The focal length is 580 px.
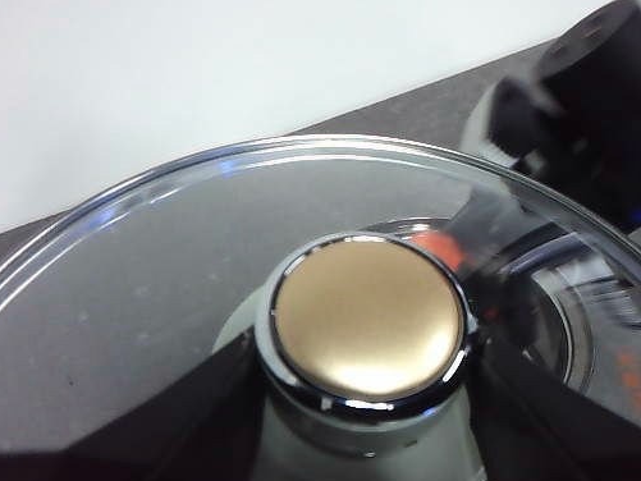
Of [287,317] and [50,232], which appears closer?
[287,317]

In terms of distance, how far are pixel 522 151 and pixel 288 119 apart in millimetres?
664

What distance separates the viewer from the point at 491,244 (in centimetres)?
19.8

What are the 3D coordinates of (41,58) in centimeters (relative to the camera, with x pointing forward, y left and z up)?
(70.5, 32.5, 21.4)

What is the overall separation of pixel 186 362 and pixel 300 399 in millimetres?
84

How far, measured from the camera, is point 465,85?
1013mm

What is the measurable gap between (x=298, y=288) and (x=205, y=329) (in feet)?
0.254

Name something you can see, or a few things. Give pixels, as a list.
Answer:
- glass lid [138, 285]

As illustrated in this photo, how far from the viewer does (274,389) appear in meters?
0.108

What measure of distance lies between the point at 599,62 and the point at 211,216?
0.656ft

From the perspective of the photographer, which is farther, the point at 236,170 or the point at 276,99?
the point at 276,99

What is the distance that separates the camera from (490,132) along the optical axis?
307 mm

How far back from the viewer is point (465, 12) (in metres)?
0.975

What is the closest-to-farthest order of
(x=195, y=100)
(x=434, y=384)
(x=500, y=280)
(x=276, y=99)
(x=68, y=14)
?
(x=434, y=384) < (x=500, y=280) < (x=68, y=14) < (x=195, y=100) < (x=276, y=99)

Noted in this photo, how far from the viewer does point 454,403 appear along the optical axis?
0.116 m

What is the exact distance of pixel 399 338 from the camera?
0.349ft

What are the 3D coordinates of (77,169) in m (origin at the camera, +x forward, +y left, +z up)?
(0.798, 0.320, 0.095)

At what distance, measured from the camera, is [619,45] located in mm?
267
